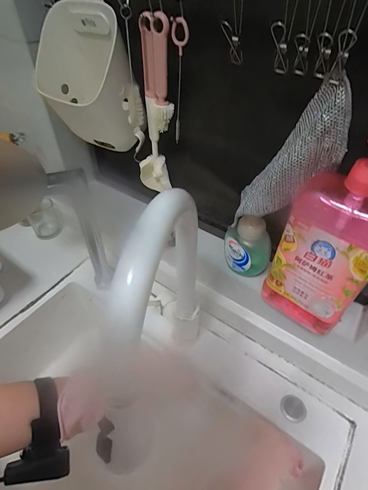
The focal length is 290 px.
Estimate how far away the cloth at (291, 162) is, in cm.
36.1
